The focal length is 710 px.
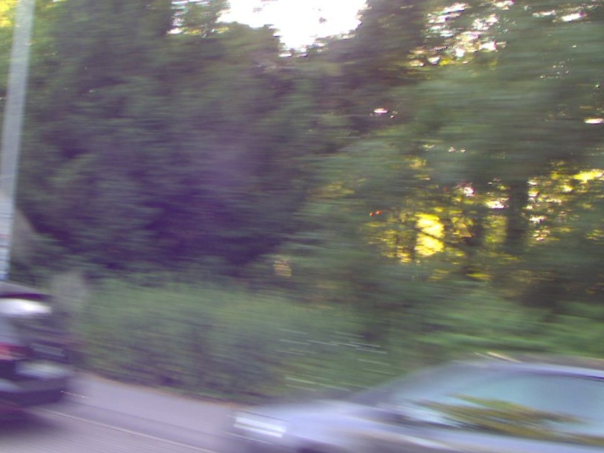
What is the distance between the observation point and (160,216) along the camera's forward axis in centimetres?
1280

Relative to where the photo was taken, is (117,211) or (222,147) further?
(222,147)

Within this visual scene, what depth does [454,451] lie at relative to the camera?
4.65m

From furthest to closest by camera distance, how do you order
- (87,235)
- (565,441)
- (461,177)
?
(461,177) > (87,235) > (565,441)

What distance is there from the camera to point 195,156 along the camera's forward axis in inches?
450

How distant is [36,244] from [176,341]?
5070mm

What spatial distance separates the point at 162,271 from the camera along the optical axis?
12.2 m

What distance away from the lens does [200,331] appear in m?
10.1

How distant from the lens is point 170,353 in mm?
10310

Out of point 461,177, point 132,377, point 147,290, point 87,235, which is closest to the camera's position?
point 132,377

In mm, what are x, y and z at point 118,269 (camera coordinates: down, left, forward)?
(759, 3505, 13290)

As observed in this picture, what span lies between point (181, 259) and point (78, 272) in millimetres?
2242

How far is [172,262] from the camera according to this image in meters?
13.1

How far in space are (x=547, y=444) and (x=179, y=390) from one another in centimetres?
621

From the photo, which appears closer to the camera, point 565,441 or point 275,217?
point 565,441

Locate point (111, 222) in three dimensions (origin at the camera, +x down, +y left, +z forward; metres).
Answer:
(-0.10, 3.17, 11.60)

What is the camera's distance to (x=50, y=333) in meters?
6.55

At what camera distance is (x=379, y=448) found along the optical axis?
4.82 meters

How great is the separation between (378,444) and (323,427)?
374mm

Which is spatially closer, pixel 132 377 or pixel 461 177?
pixel 132 377

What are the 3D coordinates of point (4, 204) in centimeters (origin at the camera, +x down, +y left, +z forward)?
(-41, 507, 1158)

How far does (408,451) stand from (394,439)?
0.12m

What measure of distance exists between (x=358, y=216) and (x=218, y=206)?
3.12 metres
